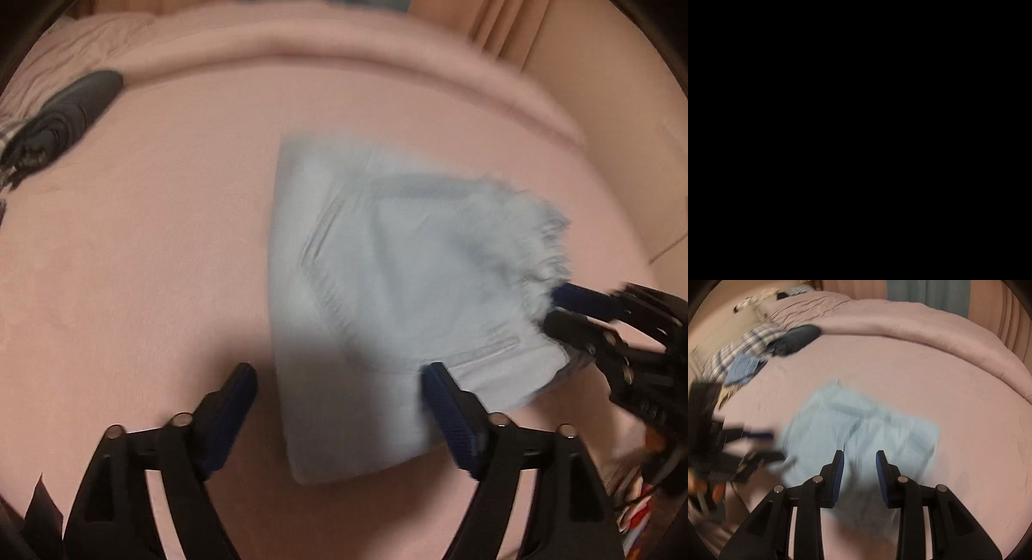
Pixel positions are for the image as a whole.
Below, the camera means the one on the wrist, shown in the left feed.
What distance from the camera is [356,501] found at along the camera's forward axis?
0.10 metres

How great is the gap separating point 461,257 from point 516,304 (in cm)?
4.7

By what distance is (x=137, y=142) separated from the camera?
192 millimetres

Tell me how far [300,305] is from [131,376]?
9.9cm

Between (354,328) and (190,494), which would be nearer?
(190,494)

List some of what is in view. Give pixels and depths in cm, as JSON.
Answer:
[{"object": "folded light-blue denim pants", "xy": [387, 284], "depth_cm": 13.6}]

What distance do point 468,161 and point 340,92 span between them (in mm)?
195

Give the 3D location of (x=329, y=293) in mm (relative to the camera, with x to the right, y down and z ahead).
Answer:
(-7, 0, 131)

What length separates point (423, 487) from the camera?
0.353 ft

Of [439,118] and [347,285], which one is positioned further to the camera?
[439,118]

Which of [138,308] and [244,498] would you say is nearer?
[244,498]

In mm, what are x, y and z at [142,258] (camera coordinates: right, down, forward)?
(-124, -21, 129)

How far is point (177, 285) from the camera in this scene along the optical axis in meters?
0.13

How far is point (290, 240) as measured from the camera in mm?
141

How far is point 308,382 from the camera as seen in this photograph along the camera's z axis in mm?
115

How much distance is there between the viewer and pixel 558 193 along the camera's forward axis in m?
0.28

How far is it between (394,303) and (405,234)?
4.3 centimetres

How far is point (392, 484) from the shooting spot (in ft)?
0.35
